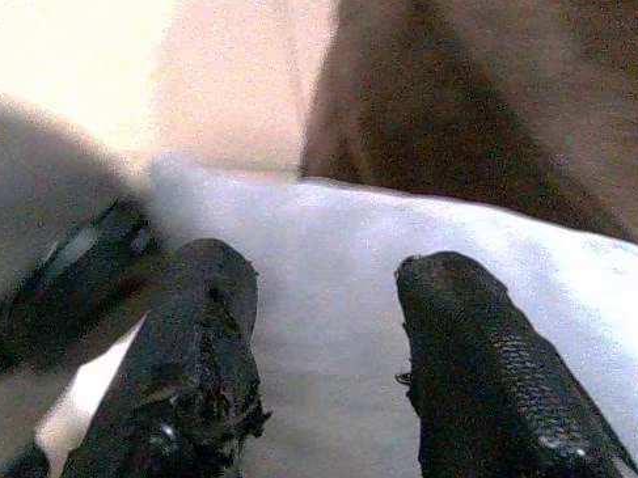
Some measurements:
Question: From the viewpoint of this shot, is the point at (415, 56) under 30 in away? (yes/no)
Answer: yes

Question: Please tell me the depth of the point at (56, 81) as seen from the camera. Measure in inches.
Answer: 24.1 in

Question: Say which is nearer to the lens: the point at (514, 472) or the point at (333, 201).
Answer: the point at (514, 472)

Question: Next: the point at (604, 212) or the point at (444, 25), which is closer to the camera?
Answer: the point at (604, 212)

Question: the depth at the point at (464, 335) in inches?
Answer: 2.9 in

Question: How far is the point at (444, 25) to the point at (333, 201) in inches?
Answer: 6.9 in

